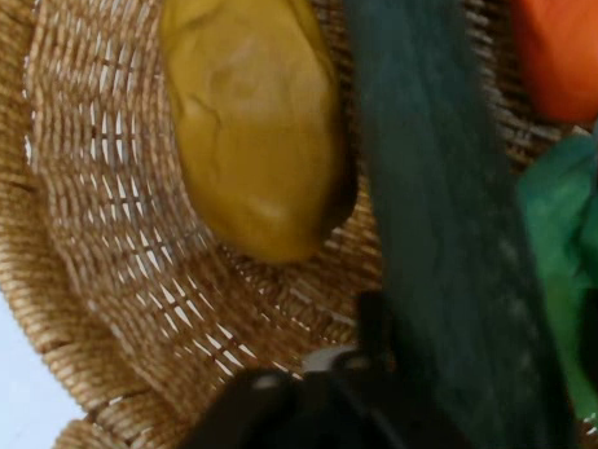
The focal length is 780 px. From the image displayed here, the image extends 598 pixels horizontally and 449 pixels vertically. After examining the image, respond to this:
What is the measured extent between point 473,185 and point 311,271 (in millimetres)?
121

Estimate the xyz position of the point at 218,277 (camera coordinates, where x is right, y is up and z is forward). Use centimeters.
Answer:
(-2.8, -1.8, 27.5)

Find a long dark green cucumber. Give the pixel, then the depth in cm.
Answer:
(431, 183), 16.5 cm

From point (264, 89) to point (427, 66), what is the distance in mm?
62

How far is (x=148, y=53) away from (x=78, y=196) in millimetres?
60

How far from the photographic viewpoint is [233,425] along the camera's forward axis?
11.9 cm

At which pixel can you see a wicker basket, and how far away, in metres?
(4, 145), 0.240 metres

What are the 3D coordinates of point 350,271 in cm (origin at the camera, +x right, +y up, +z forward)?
(1.8, -1.6, 27.5)

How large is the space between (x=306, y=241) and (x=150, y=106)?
0.090m

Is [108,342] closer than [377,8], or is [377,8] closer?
[377,8]

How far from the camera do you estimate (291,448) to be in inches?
4.99

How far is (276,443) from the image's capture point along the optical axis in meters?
0.126

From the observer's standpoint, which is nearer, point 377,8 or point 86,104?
point 377,8

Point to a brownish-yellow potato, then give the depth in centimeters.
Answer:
[258,105], 22.2 centimeters

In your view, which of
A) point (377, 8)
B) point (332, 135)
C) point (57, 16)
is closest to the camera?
point (377, 8)

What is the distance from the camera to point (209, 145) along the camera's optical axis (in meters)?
0.224

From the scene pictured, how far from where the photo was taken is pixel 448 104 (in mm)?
170

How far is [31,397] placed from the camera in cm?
31.4

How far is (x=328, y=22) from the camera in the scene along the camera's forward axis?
0.904 feet

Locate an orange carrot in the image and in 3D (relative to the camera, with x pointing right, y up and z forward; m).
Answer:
(567, 0), at (0.078, 0.065, 0.222)

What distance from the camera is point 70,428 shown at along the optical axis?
0.686ft
